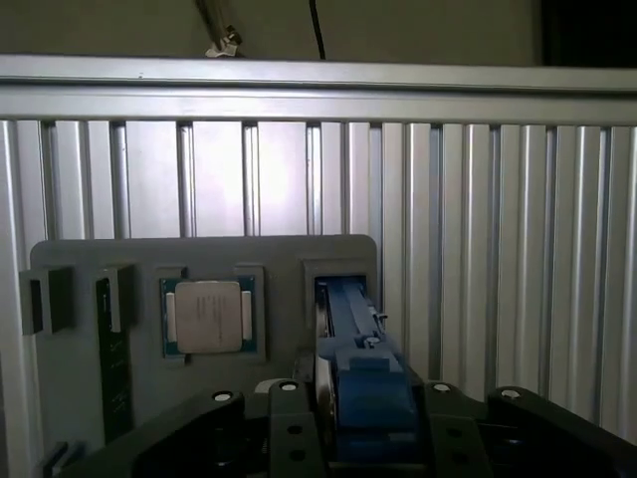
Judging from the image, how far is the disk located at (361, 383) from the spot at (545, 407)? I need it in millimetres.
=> 48
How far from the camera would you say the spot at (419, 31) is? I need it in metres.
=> 0.916
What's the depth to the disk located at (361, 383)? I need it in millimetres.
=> 109
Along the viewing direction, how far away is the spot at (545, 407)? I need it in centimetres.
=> 10.1
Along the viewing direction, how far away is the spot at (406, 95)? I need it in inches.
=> 9.9
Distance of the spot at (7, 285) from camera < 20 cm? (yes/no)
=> No
